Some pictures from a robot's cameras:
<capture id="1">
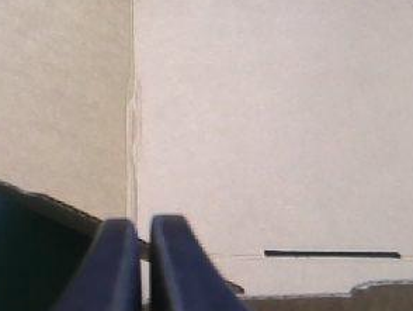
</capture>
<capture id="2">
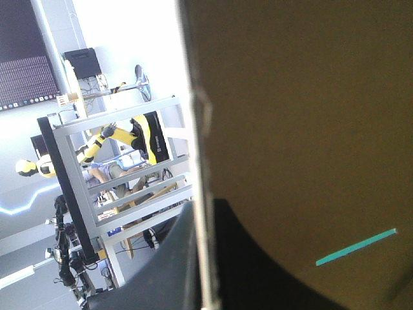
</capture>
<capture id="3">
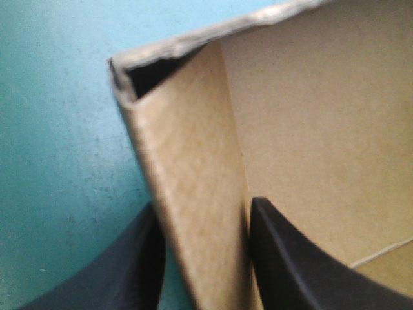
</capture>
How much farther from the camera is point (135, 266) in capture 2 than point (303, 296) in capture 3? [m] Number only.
2.278
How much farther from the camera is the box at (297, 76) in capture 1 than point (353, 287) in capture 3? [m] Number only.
0.336
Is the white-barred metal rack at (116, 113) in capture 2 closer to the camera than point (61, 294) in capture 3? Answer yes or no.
No
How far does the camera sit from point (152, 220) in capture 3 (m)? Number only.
0.100
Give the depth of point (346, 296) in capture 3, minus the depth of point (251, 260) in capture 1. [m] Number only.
-0.258
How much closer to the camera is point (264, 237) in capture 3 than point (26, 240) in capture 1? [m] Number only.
0.217
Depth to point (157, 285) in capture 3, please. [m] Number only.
0.101
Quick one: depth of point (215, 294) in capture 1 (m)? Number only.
0.092
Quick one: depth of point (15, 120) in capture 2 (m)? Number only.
5.555
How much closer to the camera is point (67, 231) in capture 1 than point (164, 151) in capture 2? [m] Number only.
2.887
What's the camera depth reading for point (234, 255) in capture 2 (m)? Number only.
0.079
